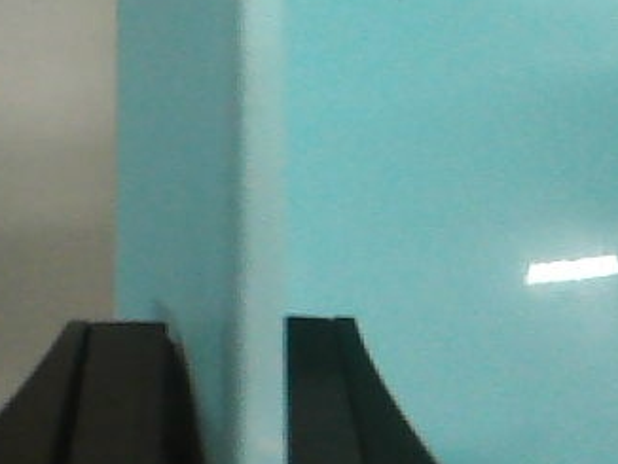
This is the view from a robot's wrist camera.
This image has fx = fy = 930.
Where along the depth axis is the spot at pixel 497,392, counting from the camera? 0.230m
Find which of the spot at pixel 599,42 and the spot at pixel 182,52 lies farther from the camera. The spot at pixel 599,42
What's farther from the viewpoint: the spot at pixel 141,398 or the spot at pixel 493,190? The spot at pixel 493,190
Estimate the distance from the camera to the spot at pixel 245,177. 0.094m
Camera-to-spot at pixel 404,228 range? 0.225m
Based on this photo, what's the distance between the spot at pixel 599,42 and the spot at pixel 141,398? 0.167m
